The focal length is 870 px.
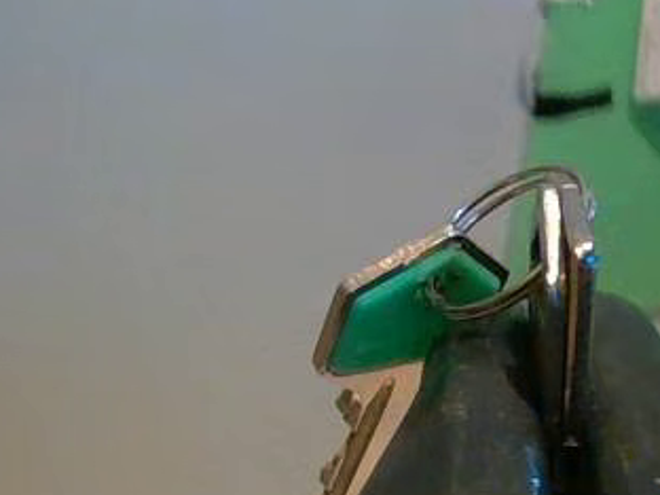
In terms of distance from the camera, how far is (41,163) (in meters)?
0.42

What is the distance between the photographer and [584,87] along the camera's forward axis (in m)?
0.50

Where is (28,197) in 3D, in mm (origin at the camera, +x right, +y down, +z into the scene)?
(-137, -23, 425)

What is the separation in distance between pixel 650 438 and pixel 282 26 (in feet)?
1.26

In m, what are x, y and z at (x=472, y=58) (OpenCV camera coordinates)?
(0.079, -0.104, 0.467)

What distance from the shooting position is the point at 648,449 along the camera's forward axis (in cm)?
6.4

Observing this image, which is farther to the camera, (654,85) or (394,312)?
(654,85)

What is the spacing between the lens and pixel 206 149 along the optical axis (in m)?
0.44

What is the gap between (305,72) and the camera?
0.44 m

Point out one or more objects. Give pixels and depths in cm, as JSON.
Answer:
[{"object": "keys", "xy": [447, 301], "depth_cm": 9.6}]

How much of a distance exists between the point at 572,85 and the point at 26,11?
29.2 cm

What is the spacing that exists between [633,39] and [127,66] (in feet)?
0.95

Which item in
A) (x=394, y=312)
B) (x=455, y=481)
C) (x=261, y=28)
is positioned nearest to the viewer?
(x=455, y=481)

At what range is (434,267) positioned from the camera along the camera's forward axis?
3.88 inches

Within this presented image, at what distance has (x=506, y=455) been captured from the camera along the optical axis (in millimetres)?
66

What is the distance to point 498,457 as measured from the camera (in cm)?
6.5

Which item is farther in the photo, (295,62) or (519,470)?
(295,62)
